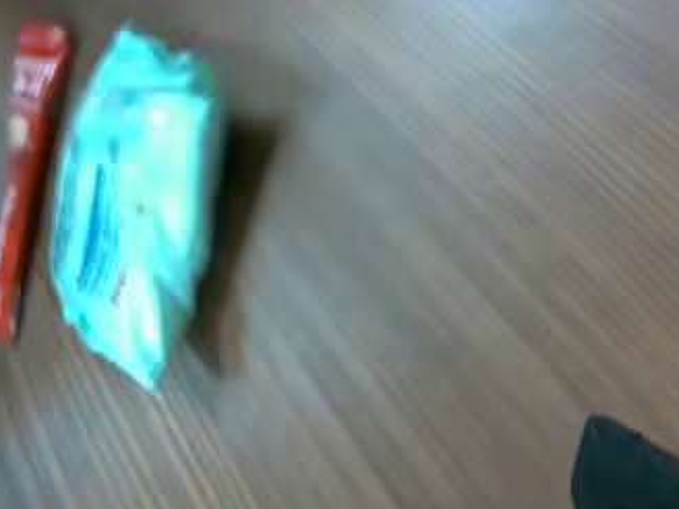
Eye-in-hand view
If the camera panned right, would the teal packet at (141,162)'s distance from the centre of the view grow? Return JSON. -> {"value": "yes"}
Is less or more of the small red-and-white packet at (44,40) found on the photo's right half than on its left half? Return JSON. -> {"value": "less"}
